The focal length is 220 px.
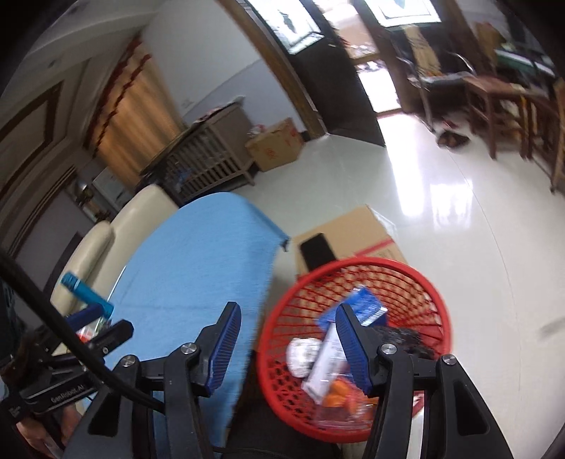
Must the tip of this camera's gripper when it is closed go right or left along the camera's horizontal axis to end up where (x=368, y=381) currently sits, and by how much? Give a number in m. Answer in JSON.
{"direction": "right", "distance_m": 0.030}

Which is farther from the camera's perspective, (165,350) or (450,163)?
(450,163)

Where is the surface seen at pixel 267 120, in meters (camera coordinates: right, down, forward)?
(-0.211, -1.480, 2.176)

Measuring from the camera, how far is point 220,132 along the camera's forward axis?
1.78 metres

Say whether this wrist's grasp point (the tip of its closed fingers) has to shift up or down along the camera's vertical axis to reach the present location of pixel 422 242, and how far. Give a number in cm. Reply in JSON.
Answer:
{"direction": "up", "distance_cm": 6.6}

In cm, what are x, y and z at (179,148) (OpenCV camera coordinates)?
(-113.7, -107.7, 193.5)

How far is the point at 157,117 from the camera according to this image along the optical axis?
7.378ft

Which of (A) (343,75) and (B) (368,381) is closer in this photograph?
(B) (368,381)

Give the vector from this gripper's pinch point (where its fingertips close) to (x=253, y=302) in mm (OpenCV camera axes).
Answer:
(-47, 37, 164)

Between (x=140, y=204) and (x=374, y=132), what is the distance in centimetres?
168.4

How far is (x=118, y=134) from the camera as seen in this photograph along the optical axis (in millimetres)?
2492

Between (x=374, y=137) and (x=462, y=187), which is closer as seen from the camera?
(x=462, y=187)

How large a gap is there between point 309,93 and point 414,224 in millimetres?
1815

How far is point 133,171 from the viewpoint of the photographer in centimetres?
313.6

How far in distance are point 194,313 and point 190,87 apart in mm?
2824

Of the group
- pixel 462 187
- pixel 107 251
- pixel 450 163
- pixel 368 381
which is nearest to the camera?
pixel 368 381

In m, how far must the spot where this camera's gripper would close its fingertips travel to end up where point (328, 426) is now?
0.17

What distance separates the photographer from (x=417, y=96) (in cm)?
144.4

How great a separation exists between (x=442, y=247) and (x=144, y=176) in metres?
4.14

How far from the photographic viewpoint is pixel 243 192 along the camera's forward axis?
84.84 inches

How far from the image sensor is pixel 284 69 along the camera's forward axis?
64.46 inches

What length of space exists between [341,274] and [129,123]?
3821 millimetres

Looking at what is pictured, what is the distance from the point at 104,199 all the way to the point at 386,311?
195.08 inches

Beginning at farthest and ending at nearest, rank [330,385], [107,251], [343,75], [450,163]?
1. [343,75]
2. [450,163]
3. [107,251]
4. [330,385]

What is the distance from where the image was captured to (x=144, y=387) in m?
0.06

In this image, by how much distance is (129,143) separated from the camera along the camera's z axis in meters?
2.64

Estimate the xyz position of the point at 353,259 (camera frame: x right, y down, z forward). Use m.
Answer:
(0.096, 0.015, 0.299)
